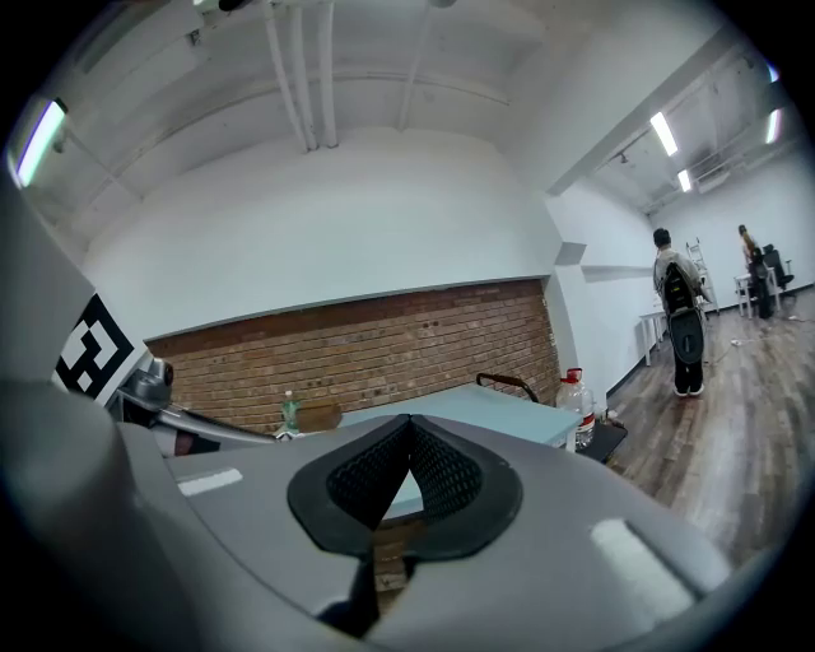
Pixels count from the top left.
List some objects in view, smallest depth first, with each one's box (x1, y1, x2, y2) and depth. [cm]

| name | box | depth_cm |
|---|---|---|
| white table | [340, 383, 581, 518] | 80.9 |
| green plastic bottle | [281, 390, 299, 433] | 82.4 |

